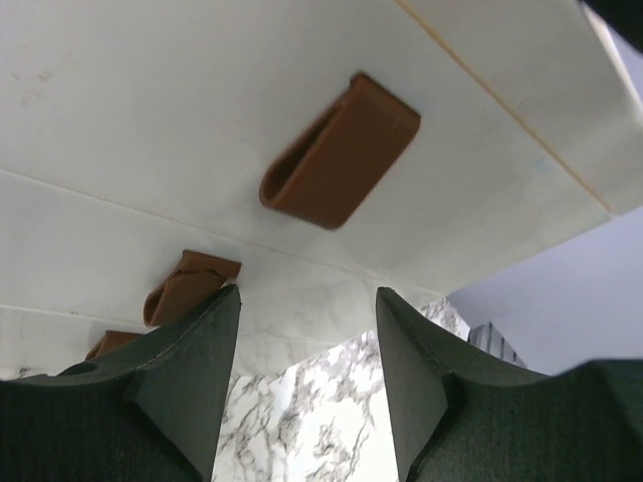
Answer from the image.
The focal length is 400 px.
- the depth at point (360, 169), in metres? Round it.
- 0.09 m
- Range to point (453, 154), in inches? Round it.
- 4 in
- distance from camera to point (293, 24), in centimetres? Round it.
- 7 cm
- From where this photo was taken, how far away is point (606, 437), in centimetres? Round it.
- 3 cm
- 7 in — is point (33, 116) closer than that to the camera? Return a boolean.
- true
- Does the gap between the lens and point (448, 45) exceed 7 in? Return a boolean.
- false
